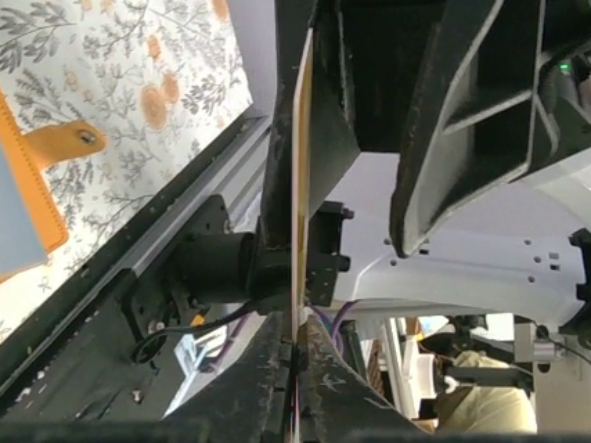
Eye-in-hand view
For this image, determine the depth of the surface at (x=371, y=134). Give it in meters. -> 0.205
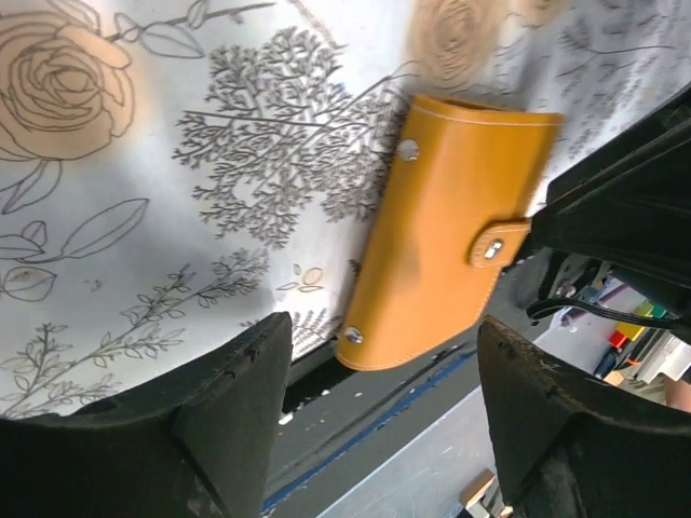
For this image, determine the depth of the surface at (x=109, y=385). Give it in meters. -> 0.133
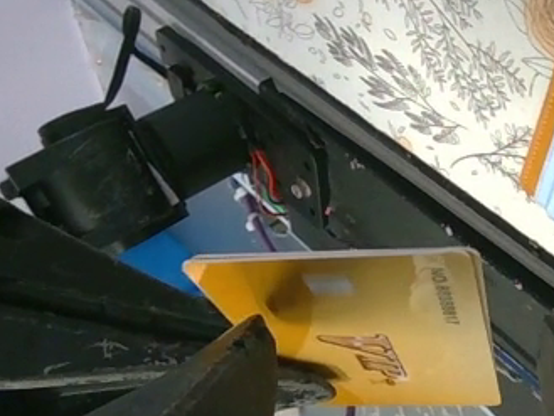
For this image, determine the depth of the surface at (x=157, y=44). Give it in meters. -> 0.583
